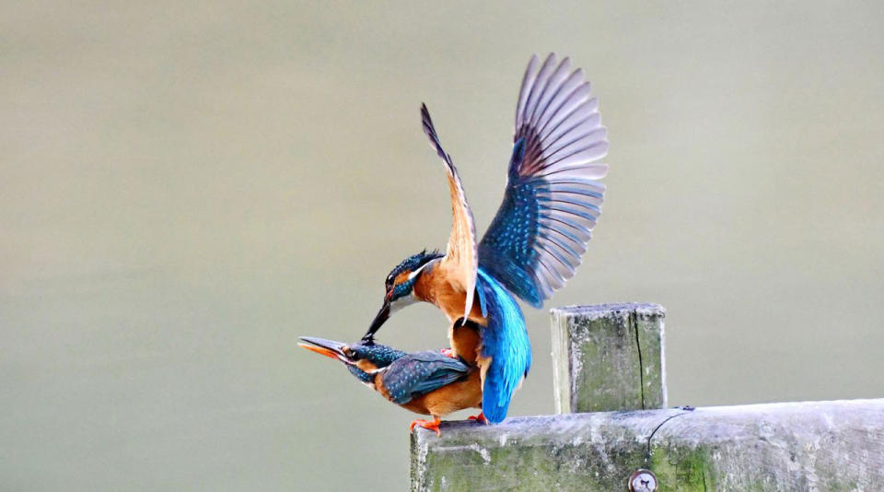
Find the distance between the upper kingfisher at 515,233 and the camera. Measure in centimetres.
49.8cm or so.
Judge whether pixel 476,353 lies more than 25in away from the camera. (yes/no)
no
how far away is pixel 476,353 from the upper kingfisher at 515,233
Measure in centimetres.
~5.9cm
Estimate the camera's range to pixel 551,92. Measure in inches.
Depth: 19.8in.
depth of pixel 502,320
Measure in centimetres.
It's about 45.0cm away.
